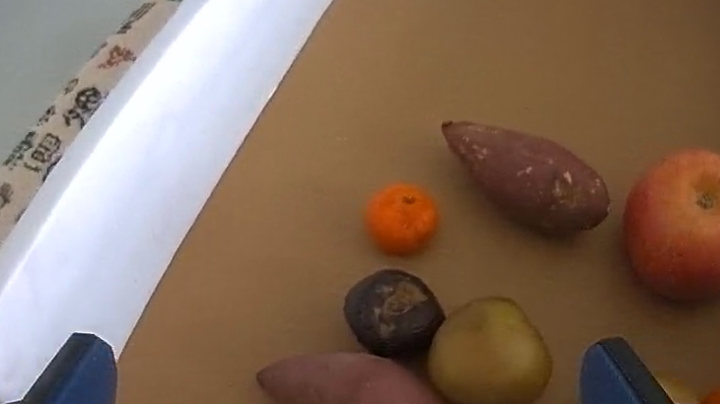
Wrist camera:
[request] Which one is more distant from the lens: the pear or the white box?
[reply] The white box is the farther one.
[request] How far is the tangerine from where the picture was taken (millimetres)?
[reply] Looks like 275 millimetres.
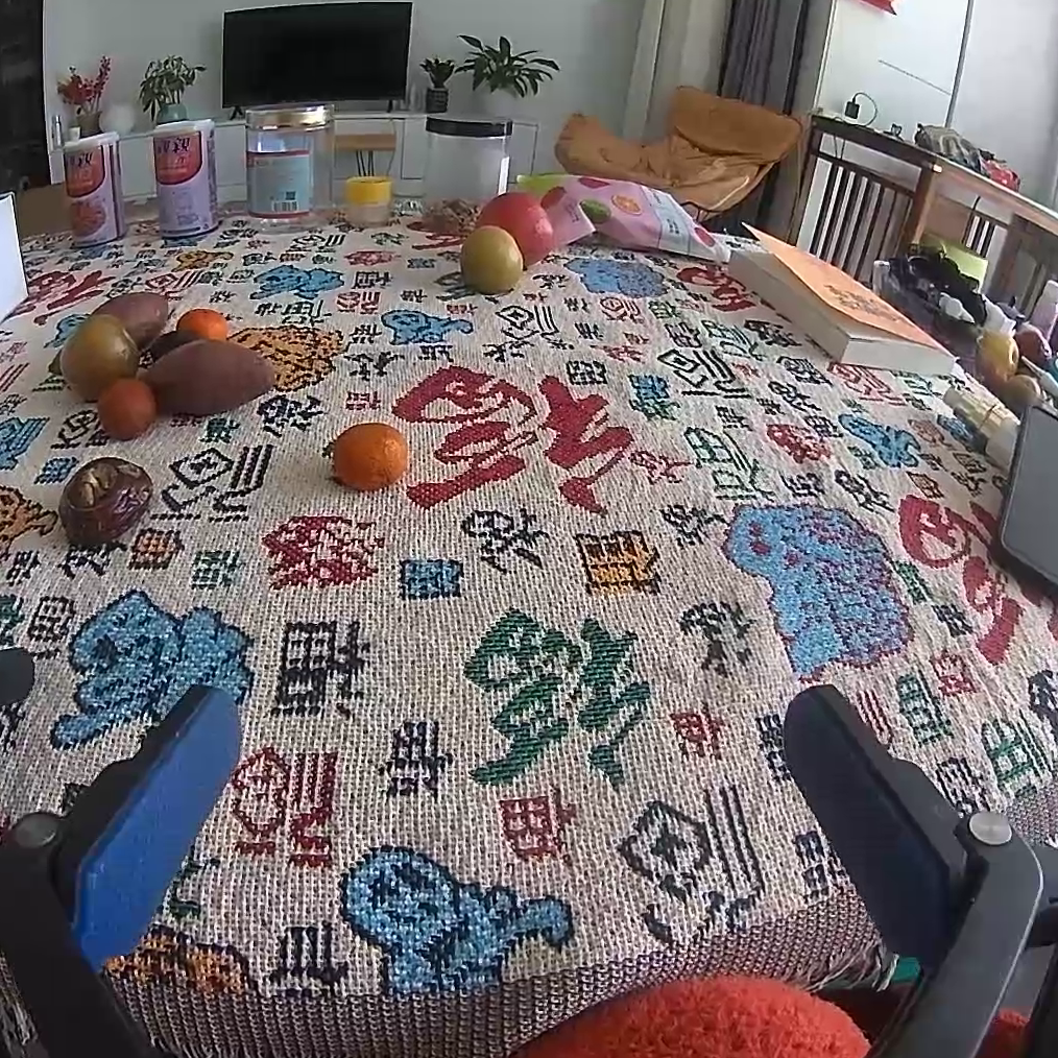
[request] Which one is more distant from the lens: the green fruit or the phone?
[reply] The green fruit is the farther one.
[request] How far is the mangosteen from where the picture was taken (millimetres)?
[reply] Looks like 225 millimetres.
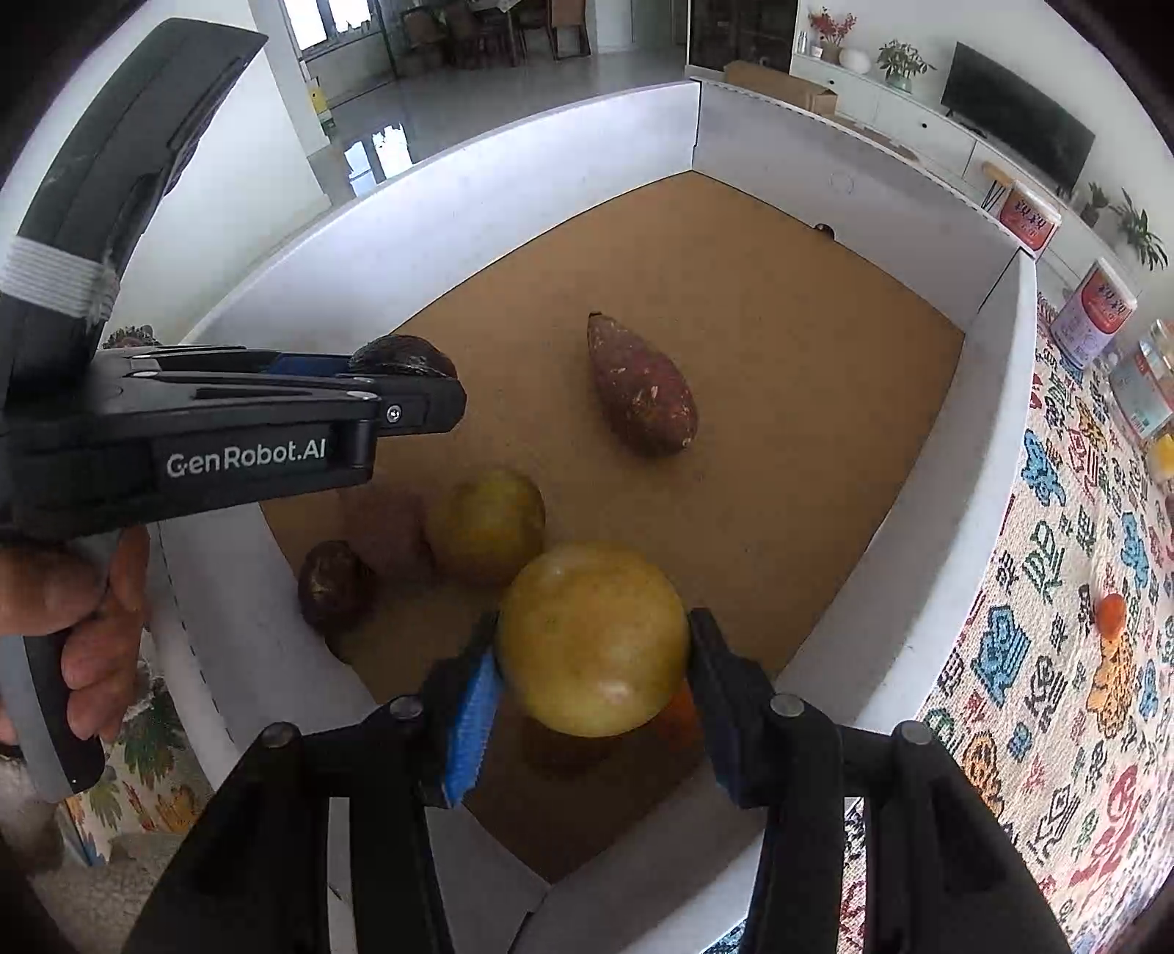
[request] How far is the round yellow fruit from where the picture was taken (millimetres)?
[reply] Looks like 91 millimetres.
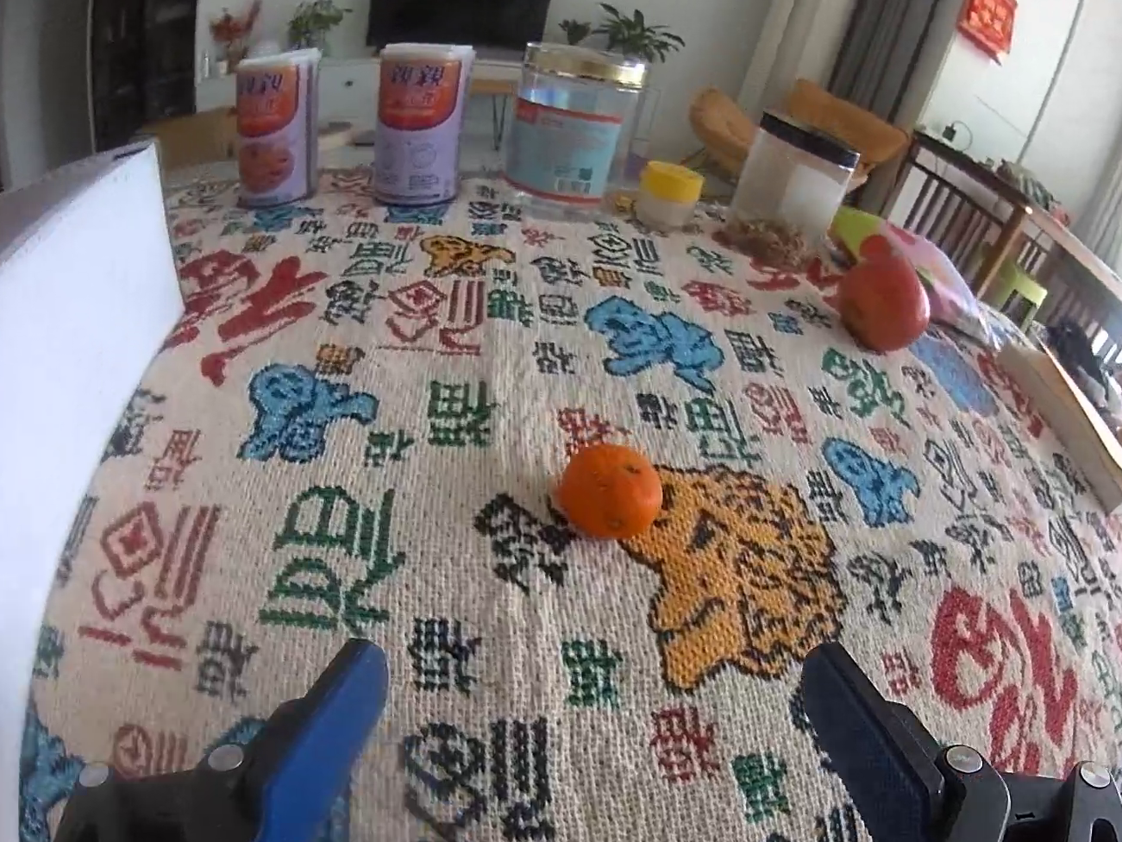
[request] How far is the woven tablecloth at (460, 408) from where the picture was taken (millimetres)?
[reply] Looks like 206 millimetres.
